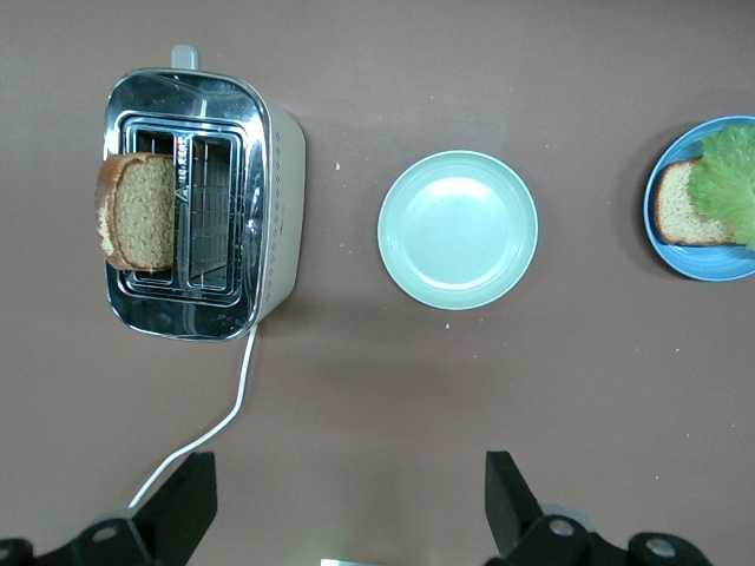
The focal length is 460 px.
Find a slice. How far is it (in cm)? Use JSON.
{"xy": [135, 182], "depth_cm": 38.8}
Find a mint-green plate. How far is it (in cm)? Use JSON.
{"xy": [457, 224], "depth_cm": 58.4}
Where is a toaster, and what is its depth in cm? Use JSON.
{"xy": [234, 146], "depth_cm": 40.5}
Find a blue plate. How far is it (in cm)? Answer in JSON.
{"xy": [698, 262], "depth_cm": 57.6}
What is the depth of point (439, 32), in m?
0.549
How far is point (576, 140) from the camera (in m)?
0.567
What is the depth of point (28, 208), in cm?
60.8
